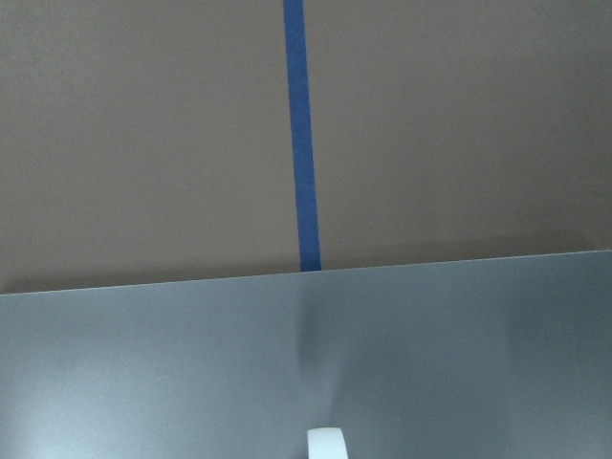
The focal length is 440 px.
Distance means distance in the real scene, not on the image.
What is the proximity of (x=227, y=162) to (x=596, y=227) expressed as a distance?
19.2 centimetres

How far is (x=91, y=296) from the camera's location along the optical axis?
203 millimetres

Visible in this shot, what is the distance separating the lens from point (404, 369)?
0.20 metres

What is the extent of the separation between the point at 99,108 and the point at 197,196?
0.223ft

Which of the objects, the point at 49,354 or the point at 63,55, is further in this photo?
the point at 63,55

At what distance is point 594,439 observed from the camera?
20.0 cm

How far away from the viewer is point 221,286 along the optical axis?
0.663 ft

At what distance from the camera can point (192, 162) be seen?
0.743ft

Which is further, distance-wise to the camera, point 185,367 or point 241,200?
point 241,200

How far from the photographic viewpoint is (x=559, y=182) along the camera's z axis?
228mm

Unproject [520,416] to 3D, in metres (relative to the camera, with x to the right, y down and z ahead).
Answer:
(0.097, 0.084, 0.201)

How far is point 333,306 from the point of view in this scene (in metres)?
0.20

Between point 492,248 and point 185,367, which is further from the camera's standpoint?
point 492,248

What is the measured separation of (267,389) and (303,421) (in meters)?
0.02

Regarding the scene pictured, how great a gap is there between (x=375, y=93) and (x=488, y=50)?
0.06m

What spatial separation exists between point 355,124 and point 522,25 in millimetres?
102

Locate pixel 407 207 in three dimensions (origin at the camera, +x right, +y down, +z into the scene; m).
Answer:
(0.052, -0.012, 0.227)

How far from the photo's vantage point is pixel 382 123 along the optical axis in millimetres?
228

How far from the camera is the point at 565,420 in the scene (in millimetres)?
201

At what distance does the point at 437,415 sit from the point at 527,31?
0.20 meters

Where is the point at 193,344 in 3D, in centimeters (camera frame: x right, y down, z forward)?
(-5.1, 5.1, 20.1)
